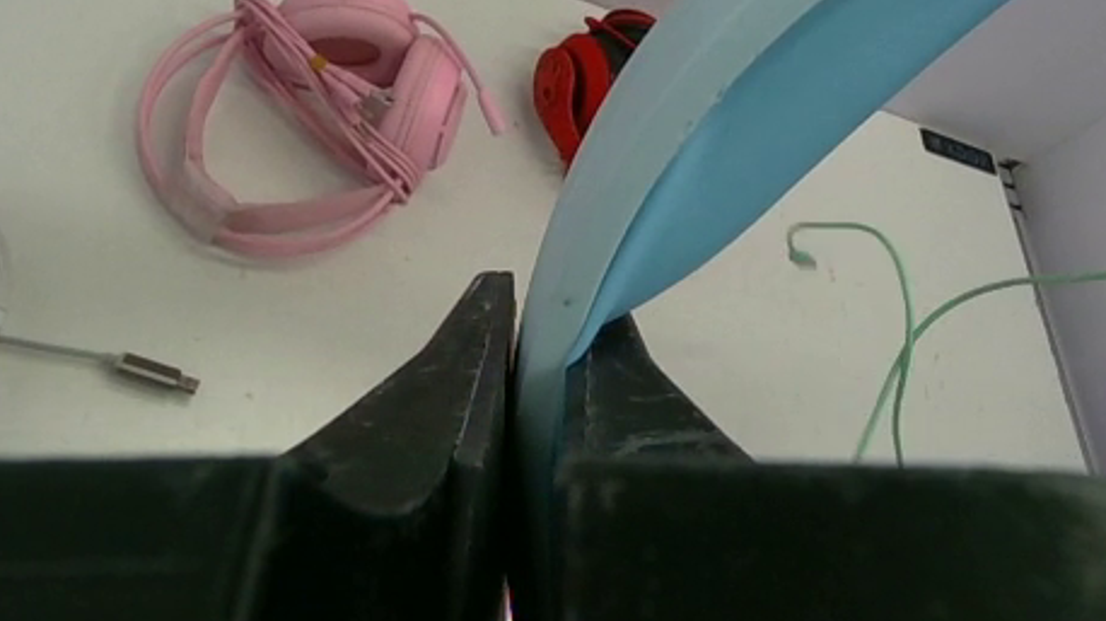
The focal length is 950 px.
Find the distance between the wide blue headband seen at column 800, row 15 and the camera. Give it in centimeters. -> 9.9
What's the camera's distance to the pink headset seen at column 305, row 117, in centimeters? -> 65.8
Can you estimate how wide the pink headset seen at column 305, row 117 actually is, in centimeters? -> 21.6
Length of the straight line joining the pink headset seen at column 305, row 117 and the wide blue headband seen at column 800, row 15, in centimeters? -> 60.1
